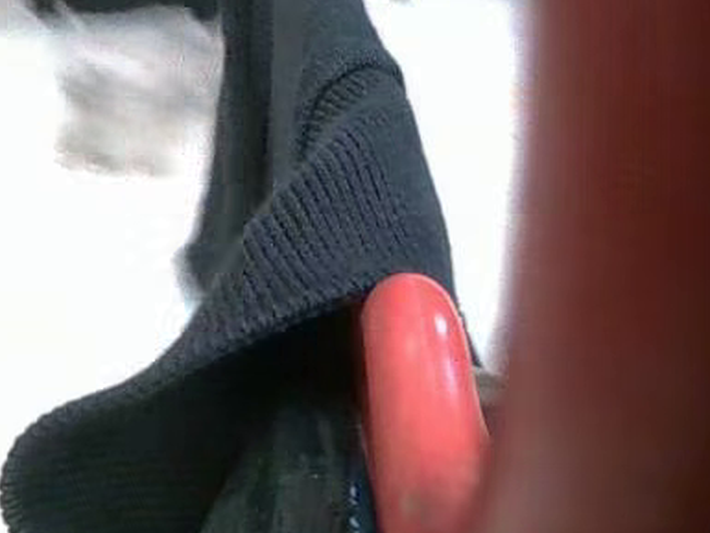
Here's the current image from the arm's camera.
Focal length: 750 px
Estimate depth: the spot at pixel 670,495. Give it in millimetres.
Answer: Around 65 mm
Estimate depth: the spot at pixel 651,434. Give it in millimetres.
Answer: Around 66 mm
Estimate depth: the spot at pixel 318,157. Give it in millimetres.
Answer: Around 95 mm
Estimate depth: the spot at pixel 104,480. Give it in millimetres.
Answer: Around 75 mm
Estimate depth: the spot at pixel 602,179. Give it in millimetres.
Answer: Around 72 mm
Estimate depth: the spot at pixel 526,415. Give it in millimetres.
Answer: Around 74 mm
